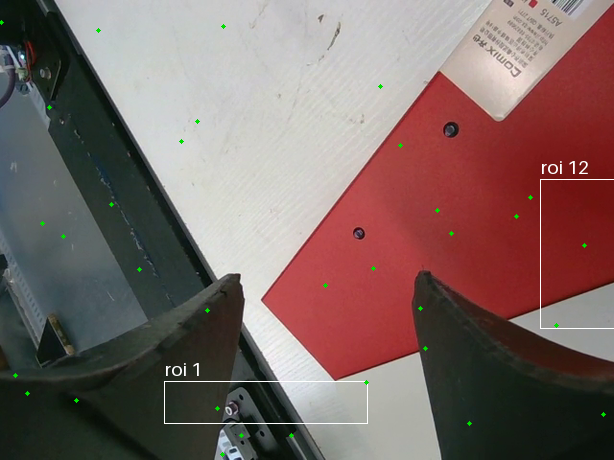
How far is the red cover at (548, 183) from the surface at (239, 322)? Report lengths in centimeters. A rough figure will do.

16

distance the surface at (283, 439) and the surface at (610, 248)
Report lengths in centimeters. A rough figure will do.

33

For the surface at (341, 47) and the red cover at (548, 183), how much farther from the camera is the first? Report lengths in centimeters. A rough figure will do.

7

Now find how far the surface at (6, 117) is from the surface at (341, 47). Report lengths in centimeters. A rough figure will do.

60

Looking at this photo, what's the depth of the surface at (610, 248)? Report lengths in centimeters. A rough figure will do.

18

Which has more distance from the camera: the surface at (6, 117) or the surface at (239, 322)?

surface at (6, 117)

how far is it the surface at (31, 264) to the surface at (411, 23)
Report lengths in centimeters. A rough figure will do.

73

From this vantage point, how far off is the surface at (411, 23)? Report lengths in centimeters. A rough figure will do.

23

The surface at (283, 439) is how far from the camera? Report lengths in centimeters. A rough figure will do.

39

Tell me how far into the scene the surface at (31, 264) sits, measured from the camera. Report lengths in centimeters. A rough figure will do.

72

